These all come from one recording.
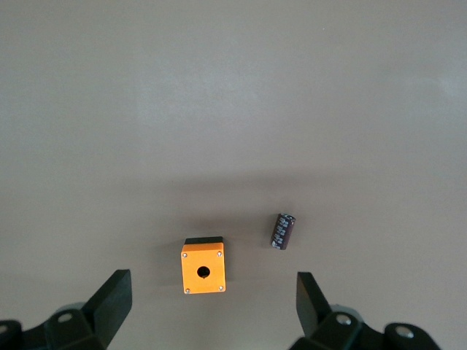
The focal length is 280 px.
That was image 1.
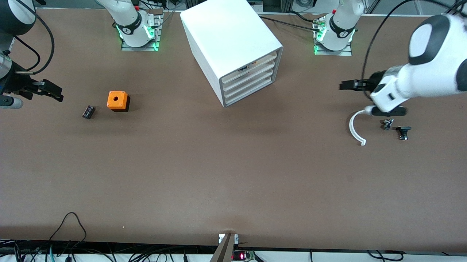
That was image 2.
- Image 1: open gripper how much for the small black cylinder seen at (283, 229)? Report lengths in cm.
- About 3.1cm
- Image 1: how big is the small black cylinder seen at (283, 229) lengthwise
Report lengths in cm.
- About 6.7cm
